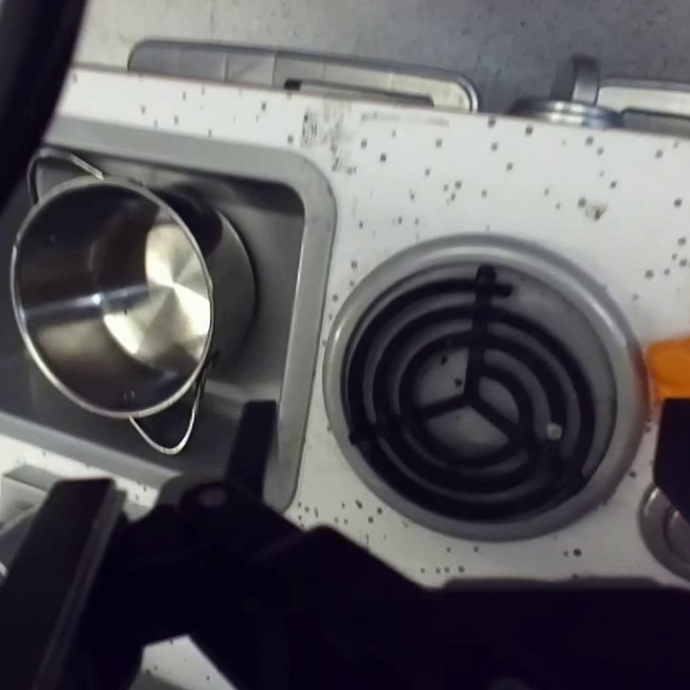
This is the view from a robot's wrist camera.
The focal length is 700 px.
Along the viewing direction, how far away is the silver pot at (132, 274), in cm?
About 40.8 cm.
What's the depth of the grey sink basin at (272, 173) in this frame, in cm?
About 32.0 cm.
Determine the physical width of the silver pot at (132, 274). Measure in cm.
About 13.4 cm.
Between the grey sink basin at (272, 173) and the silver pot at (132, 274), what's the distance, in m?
About 0.132 m.
